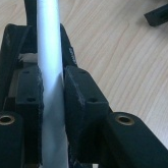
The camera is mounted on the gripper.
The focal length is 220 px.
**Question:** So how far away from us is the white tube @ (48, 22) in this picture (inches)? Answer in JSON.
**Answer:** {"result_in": 4.9}

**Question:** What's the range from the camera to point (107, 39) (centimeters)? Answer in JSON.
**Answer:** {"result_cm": 31.6}

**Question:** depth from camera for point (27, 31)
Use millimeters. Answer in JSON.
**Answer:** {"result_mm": 208}

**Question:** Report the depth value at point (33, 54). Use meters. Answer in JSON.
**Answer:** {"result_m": 0.252}

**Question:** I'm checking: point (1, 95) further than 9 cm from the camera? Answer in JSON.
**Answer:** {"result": true}

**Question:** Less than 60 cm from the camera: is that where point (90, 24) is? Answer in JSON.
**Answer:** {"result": true}

